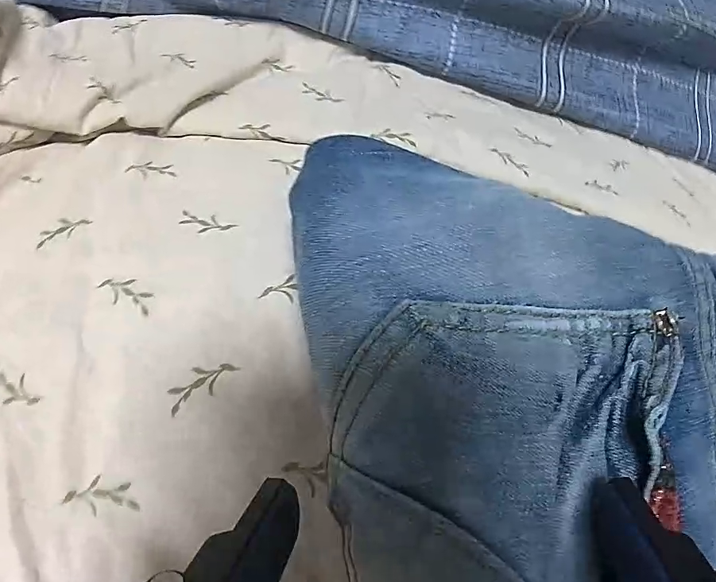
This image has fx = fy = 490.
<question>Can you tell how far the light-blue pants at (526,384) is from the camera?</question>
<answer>11.9 cm</answer>
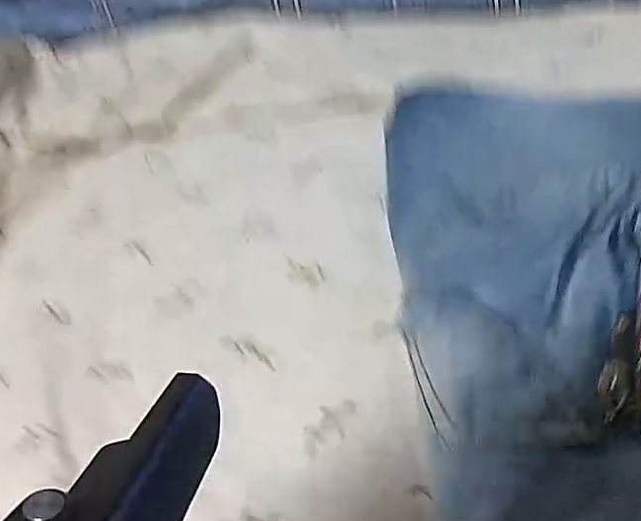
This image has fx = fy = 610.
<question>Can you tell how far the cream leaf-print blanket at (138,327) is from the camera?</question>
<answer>29.7 cm</answer>
